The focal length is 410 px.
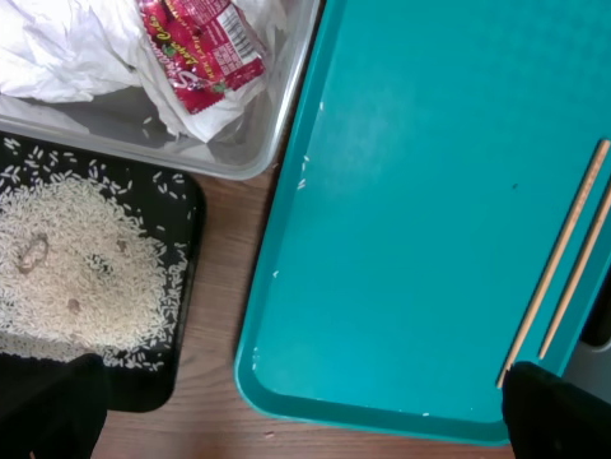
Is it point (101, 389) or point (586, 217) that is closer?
point (101, 389)

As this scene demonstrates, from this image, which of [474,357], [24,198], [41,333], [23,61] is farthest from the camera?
[474,357]

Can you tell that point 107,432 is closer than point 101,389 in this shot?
No

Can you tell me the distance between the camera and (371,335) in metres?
0.363

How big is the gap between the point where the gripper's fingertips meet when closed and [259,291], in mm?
241

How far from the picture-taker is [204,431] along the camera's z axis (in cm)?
36.6

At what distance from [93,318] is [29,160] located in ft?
0.412

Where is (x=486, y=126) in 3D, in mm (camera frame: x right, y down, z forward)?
(147, -83, 332)

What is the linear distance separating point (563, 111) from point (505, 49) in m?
0.073

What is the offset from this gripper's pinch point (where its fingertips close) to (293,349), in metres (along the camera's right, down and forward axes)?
(-0.010, 0.069, 0.261)

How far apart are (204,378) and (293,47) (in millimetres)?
271

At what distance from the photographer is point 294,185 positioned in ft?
1.052

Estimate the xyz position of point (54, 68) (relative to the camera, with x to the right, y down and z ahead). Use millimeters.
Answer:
(-160, -102, 262)

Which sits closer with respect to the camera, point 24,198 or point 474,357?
point 24,198

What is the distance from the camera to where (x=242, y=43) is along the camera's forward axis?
263 millimetres

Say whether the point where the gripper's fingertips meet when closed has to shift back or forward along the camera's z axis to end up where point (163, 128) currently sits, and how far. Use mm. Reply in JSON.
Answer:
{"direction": "forward", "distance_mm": 193}

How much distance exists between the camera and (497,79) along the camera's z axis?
0.324 meters

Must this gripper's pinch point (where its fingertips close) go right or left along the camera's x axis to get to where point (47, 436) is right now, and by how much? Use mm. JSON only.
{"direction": "left", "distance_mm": 47}

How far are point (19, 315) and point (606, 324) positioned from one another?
0.498m

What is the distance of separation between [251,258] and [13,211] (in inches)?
6.88

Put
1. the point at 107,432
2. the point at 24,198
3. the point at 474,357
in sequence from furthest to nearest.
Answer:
the point at 474,357 → the point at 107,432 → the point at 24,198

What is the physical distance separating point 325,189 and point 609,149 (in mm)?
249

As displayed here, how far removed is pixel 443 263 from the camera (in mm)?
356

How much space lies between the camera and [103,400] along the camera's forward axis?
9.5 centimetres

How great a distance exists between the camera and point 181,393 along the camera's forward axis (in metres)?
0.354

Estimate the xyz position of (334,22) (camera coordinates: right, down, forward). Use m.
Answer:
(0.021, -0.148, 0.295)

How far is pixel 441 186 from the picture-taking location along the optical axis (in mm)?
339
